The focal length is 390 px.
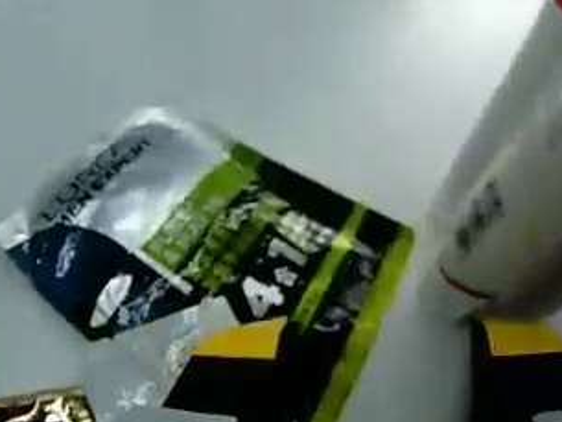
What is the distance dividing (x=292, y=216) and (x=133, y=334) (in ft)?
0.273

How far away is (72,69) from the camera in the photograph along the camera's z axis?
21.6 centimetres

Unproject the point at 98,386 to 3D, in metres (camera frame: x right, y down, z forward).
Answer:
(-0.069, 0.064, 0.121)

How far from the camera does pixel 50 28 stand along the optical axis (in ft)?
0.789

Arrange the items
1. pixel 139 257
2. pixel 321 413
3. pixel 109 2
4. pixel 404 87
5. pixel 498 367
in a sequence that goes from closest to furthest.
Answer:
pixel 498 367
pixel 321 413
pixel 139 257
pixel 404 87
pixel 109 2

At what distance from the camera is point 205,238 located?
0.159 meters

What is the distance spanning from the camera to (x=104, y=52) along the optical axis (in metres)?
0.228

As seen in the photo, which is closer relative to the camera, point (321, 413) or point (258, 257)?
point (321, 413)

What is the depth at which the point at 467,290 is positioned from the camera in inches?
4.80

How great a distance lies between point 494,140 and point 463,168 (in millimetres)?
26

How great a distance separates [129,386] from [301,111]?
164 millimetres

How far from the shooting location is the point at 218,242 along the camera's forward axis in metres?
0.159

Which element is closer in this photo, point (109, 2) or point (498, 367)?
point (498, 367)

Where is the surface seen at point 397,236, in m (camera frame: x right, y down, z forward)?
(0.051, 0.012, 0.170)

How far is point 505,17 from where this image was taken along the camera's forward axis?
1.226ft

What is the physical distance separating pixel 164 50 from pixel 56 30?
102mm

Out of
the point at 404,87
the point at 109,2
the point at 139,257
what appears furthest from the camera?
the point at 109,2

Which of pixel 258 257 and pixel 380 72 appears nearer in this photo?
pixel 258 257

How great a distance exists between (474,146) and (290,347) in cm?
11.1

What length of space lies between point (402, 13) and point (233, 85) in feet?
0.662

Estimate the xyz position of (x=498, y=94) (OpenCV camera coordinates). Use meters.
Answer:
(0.084, -0.045, 0.131)

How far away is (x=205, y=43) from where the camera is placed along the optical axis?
24.6 cm

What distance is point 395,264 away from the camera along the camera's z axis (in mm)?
163
